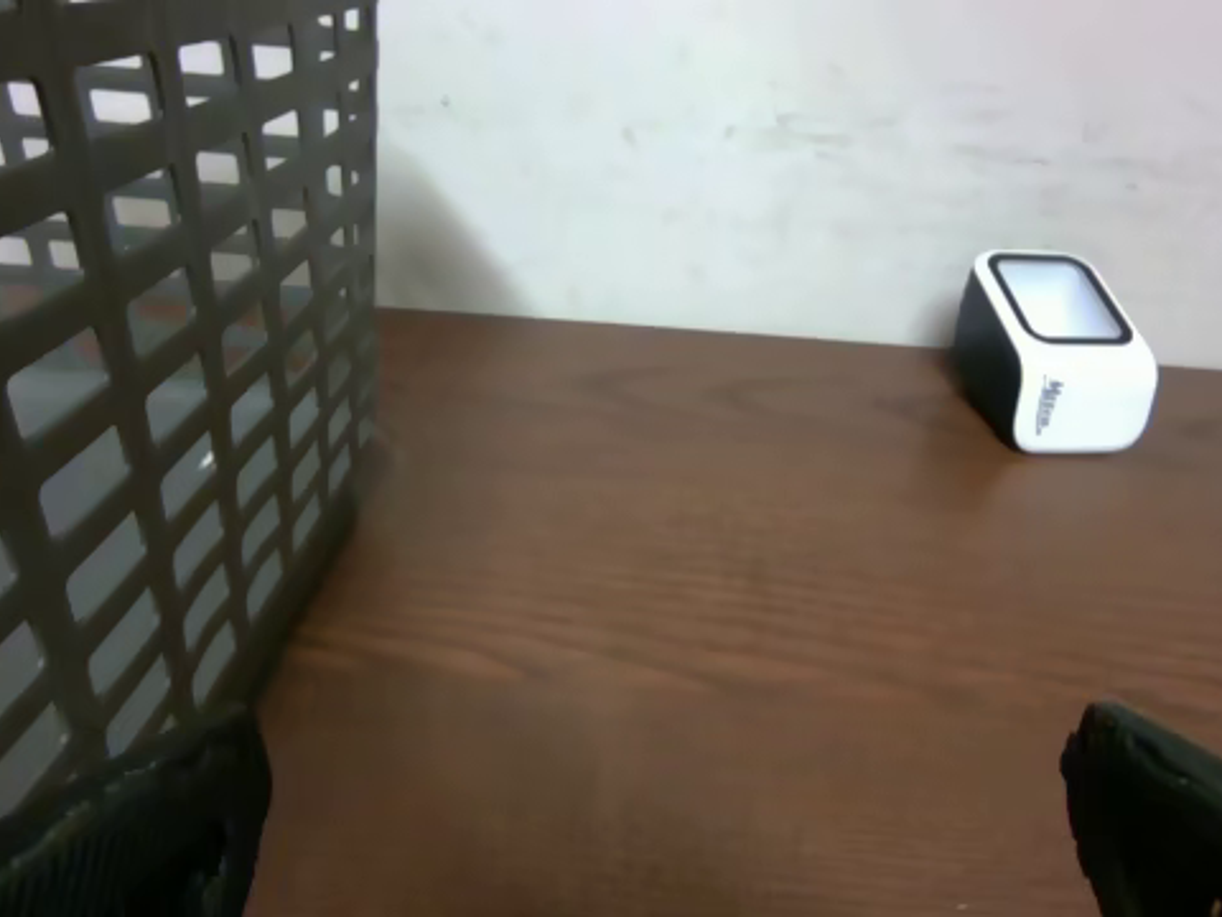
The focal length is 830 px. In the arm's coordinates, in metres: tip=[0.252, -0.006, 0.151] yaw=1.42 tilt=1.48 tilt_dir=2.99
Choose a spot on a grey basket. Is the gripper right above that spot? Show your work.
Grey basket: pixel (108, 151)
Going straight down, the gripper lands: below the image
Offset right in the image ~ -0.111 m
Offset up in the image ~ 0.103 m
Image right, in the arm's axes = (cos(yaw), sin(yaw)) = (cos(1.42), sin(1.42)) = (0.150, 0.989)
Image up, in the arm's axes = (-sin(yaw), cos(yaw)) = (-0.989, 0.150)
Move = offset right * image right + offset up * image up = -0.111 * (0.150, 0.989) + 0.103 * (-0.989, 0.150) = (-0.119, -0.094) m
Target = tip + move = (0.252, -0.006) + (-0.119, -0.094) = (0.133, -0.100) m
Length of the move = sqrt((-0.119)**2 + (-0.094)**2) = 0.152 m
Lined up (within 0.02 m)? 0.152 >= 0.02, so no
